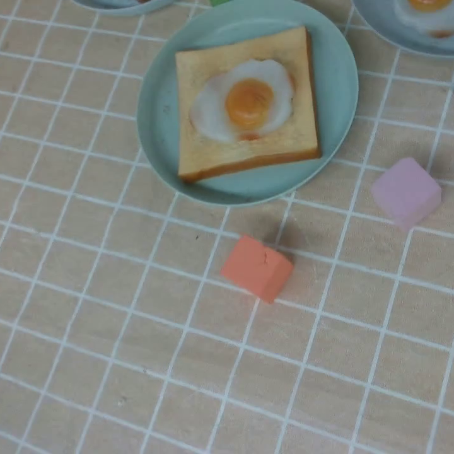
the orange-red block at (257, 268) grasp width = 5 cm
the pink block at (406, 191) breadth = 4 cm
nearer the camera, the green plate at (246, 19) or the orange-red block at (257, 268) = The orange-red block
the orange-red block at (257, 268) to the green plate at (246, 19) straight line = 22 cm
